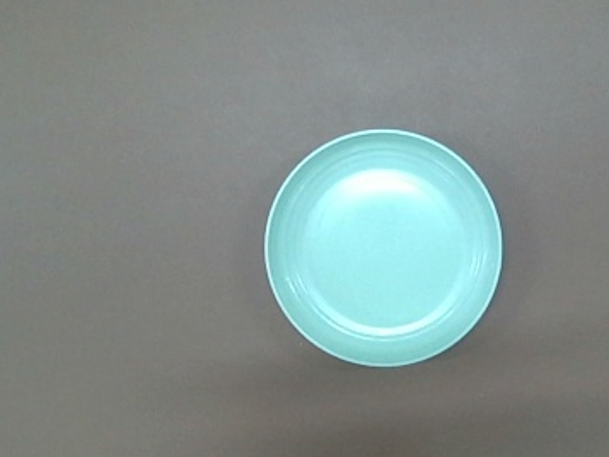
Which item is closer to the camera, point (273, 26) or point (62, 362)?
point (273, 26)

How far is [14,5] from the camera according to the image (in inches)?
23.72

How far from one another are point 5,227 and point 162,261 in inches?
5.61

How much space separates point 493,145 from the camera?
1.819ft

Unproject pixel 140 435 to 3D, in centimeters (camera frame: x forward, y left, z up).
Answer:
(60.7, 14.9, -19.0)

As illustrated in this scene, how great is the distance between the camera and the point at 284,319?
0.585m

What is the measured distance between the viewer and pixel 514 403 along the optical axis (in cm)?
56.1

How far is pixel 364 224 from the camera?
0.566 metres

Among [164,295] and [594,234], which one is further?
[164,295]

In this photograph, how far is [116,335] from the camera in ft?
1.986

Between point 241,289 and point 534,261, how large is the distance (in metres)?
0.257

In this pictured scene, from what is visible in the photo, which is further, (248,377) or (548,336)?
(248,377)

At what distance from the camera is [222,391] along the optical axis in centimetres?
59.5

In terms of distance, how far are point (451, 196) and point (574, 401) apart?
213 millimetres

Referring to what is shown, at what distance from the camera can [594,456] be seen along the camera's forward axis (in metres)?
0.553

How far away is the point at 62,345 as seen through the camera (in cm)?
61.3

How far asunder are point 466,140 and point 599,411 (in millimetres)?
267

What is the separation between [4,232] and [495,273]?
1.409ft

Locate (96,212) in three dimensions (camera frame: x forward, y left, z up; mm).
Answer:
(602, 180, 13)

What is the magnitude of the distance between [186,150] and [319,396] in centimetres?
24.4

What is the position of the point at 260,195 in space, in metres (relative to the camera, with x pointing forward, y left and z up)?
(0.582, 0.037, 0.028)
